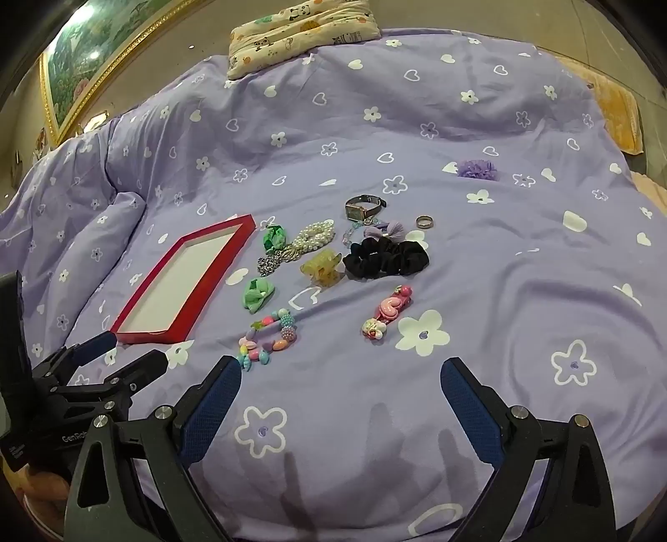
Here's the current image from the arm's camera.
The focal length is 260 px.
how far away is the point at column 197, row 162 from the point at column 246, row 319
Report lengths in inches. 23.9 in
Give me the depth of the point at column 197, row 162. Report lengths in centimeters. 60.7 cm
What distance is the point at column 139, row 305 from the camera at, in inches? 15.3 in
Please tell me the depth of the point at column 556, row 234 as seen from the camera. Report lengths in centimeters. 23.1 cm
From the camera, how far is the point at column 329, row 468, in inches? 5.3 in
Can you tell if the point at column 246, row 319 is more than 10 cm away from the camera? Yes
